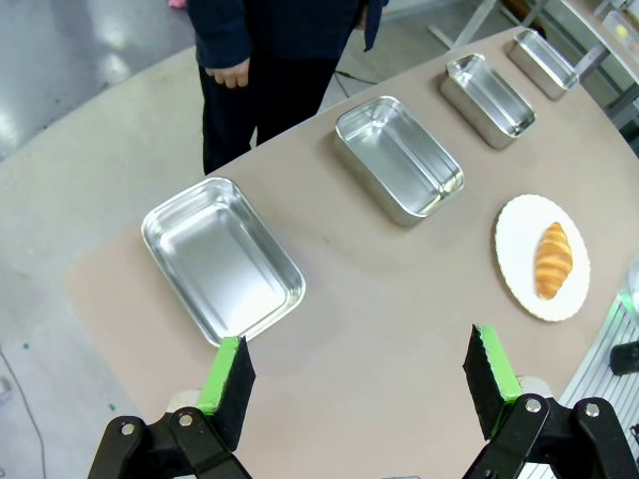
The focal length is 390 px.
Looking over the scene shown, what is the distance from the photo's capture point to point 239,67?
0.64 meters

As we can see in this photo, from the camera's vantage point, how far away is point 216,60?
0.61m

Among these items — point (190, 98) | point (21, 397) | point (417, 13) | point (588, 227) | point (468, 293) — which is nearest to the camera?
point (468, 293)

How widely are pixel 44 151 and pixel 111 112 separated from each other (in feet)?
1.16

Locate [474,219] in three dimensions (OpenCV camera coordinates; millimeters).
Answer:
(245, -32, 578)

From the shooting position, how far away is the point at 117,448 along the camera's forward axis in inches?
3.14

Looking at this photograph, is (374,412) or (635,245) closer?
(374,412)

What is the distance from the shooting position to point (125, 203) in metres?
1.38

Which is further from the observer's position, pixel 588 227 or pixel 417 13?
pixel 417 13

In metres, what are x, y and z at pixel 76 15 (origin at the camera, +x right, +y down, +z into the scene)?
(-1.404, -1.292, 1.648)

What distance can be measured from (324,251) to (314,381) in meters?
0.17

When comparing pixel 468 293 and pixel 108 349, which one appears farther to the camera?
pixel 468 293

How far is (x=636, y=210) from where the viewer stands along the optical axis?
2.317 feet

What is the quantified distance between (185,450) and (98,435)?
133.2 cm

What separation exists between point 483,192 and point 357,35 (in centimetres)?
169.8

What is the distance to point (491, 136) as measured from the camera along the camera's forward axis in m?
0.62

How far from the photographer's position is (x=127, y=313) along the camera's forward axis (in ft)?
1.40

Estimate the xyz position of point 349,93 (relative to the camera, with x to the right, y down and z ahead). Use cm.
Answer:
(14.4, -69.5, 175.5)

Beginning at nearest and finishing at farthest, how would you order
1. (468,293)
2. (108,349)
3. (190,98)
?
(108,349), (468,293), (190,98)

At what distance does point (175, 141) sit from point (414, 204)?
1.26 metres

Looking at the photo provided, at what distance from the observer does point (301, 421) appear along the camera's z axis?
0.42m

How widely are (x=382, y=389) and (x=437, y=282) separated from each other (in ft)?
0.55

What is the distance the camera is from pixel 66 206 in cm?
131.6
